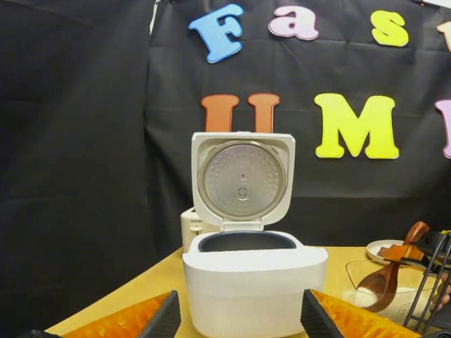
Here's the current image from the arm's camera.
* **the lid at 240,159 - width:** 0.22 m
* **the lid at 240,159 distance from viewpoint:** 0.55 m
